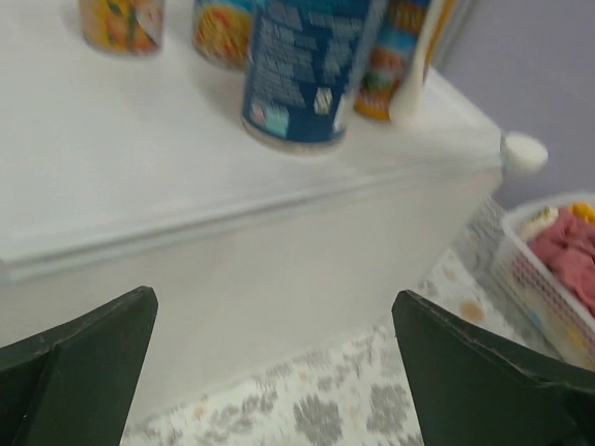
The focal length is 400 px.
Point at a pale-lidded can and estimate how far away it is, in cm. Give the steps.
Pixel: (122, 23)
Endpoints: (82, 23), (162, 23)
Span in pixels = 162 − 82 = 80 px
Actual span ≈ 6.1 cm
Depth = focal length × actual span ÷ span in pixels = 400 × 6.1 ÷ 80 = 30.5 cm
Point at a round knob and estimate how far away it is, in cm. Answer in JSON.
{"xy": [524, 153], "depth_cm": 32.2}
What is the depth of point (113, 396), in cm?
11.3
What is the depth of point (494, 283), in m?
0.657
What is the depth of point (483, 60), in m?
0.801
